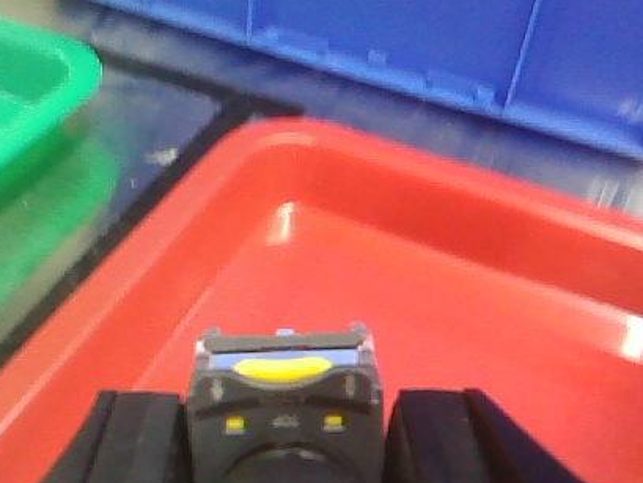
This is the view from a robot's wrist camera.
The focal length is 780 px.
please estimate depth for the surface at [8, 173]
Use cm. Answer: 31.0
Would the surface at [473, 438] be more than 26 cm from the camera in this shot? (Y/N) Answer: N
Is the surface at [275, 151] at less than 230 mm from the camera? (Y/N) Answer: N
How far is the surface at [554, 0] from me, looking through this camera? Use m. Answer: 0.344
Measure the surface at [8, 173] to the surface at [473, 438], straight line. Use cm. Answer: 25.7
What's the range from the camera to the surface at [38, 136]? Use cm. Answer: 30.8
